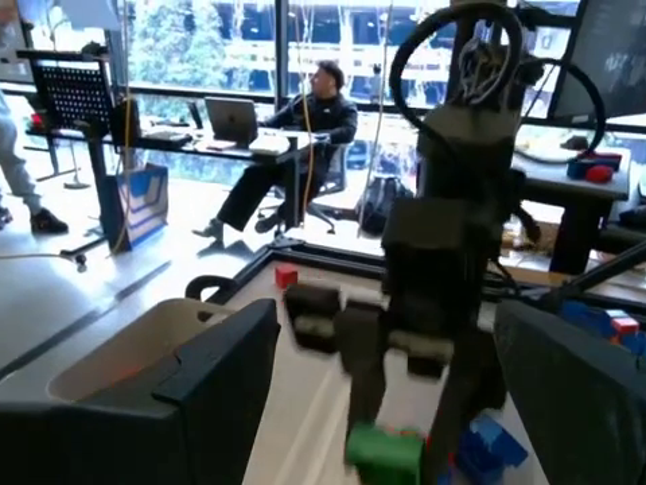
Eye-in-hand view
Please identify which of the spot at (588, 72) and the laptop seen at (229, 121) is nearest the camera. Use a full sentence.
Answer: Out of the spot at (588, 72) and the laptop seen at (229, 121), closest to the camera is the spot at (588, 72).
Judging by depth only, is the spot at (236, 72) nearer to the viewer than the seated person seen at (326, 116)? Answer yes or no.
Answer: no
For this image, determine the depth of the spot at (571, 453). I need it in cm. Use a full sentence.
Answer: The spot at (571, 453) lies at roughly 7.4 cm from the camera.
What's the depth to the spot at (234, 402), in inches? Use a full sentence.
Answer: Relative to the camera, the spot at (234, 402) sits at a depth of 3.1 in.
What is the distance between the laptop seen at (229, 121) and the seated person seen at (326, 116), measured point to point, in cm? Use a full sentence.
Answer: The distance from the laptop seen at (229, 121) to the seated person seen at (326, 116) is 60.2 cm.
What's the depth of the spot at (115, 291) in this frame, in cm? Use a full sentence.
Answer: From the viewpoint of this photo, the spot at (115, 291) is 240.8 cm away.
